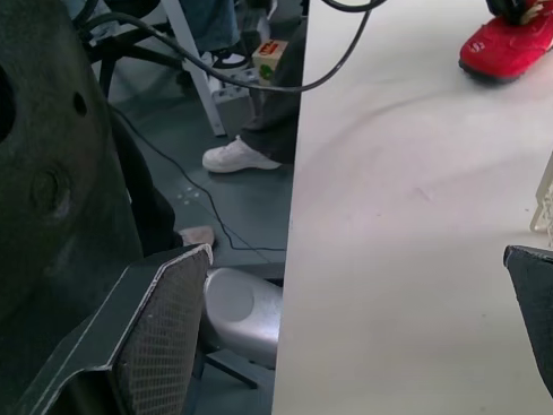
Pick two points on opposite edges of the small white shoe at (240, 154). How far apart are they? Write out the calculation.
Actual size ≈ 10.0 cm
Edge pixels: (239, 138), (241, 168)
Size in pixels = √((241 − 239)² + (168 − 138)²) = 30 px
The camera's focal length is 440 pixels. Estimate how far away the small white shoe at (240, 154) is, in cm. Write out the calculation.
Distance = focal length × actual size / size in pixels = 440 × 10.0 / 30 = 146.7 cm
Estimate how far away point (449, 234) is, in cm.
36.5
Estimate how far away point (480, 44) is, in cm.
43.5
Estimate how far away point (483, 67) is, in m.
0.432
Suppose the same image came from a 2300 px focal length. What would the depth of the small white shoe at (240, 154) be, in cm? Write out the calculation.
Distance = focal length × actual size / size in pixels = 2300 × 10.0 / 30 = 766.7 cm
